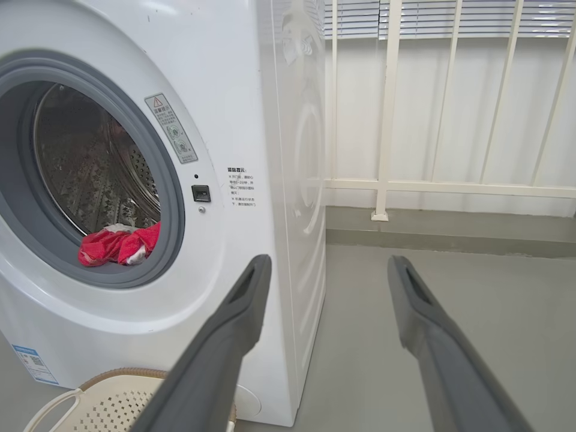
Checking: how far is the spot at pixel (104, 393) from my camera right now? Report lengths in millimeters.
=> 532
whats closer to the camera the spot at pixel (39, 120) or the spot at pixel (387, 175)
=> spot at pixel (39, 120)
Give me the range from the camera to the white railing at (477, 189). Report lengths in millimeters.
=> 1155
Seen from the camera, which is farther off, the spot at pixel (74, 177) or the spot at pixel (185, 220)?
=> spot at pixel (74, 177)
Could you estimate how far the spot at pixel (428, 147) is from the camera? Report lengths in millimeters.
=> 1244
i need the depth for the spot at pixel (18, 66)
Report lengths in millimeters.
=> 394
